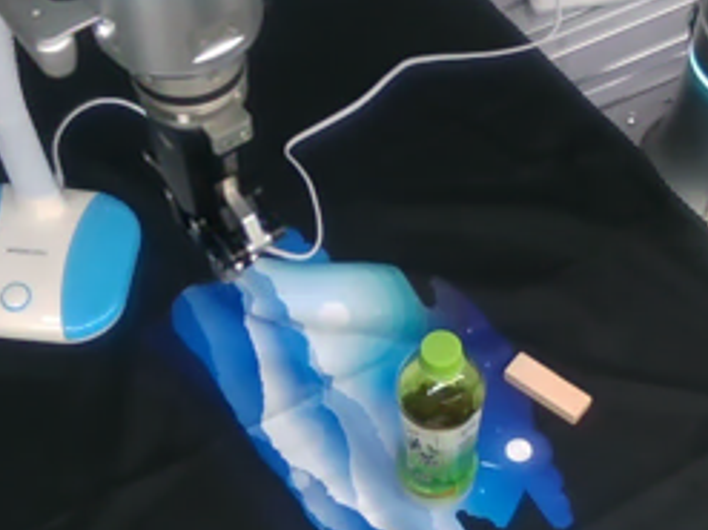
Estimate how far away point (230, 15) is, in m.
0.73
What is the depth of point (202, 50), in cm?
73.3
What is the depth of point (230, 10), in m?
0.72
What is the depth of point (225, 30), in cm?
73.1
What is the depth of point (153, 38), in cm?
71.9
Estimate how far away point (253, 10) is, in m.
0.75
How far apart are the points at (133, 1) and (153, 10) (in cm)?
1.1
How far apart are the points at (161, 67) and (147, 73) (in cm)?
1.1
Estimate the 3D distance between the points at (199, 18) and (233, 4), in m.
0.02
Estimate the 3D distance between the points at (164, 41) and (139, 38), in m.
0.01
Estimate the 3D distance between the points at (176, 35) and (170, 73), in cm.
2.9
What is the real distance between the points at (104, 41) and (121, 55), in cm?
1.4
